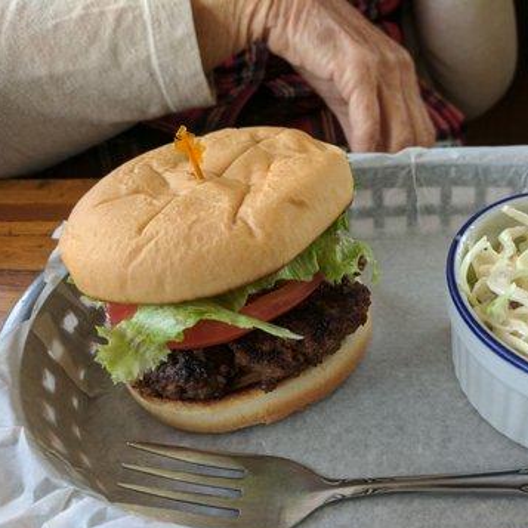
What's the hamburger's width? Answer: 9.9cm.
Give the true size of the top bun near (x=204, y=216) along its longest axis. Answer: 9.7cm.
